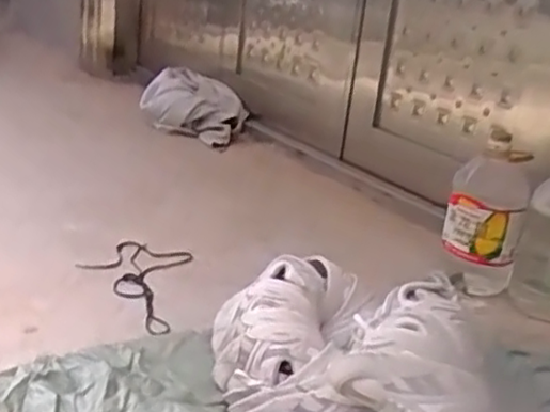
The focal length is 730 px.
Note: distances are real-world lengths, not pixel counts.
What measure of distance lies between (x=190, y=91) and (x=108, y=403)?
5.442 feet

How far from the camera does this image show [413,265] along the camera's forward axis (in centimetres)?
174.3

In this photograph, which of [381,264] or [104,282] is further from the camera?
[381,264]

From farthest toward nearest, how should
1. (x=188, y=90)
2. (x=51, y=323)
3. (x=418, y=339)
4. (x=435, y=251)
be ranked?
1. (x=188, y=90)
2. (x=435, y=251)
3. (x=51, y=323)
4. (x=418, y=339)

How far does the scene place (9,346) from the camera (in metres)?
1.286

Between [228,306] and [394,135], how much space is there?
0.952 meters

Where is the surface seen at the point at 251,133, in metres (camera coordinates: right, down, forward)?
(-0.078, -0.240, 2.415)

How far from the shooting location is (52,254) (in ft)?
5.330

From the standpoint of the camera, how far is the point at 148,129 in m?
2.576

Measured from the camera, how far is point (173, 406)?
1060 mm

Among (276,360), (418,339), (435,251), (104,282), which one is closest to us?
(418,339)

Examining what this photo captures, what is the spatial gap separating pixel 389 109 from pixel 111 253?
91.2 centimetres

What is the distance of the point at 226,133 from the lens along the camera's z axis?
2389mm

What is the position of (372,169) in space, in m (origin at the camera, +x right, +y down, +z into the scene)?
(0.280, -0.106, 2.100)

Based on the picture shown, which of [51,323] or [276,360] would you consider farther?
[51,323]

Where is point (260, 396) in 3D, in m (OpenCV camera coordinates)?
(-0.022, 0.283, 1.077)

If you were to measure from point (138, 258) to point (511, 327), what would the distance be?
825 millimetres

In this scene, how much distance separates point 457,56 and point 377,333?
4.343ft

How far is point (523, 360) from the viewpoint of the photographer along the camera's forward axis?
127.7 cm

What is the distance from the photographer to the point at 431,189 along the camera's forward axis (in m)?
1.920

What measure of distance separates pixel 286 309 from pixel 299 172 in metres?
1.122

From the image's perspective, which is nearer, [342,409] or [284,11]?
[342,409]

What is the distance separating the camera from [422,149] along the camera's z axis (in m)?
1.952
